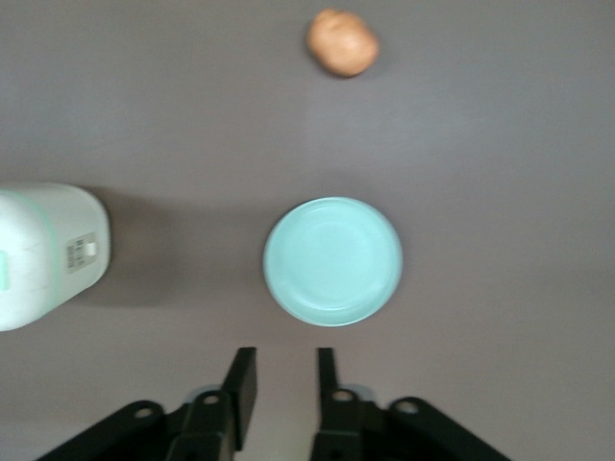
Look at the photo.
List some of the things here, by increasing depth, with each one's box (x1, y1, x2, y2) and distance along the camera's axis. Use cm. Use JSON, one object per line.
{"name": "brown potato", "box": [307, 9, 379, 77], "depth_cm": 46.8}
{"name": "turquoise plate", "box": [263, 197, 403, 327], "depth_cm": 57.0}

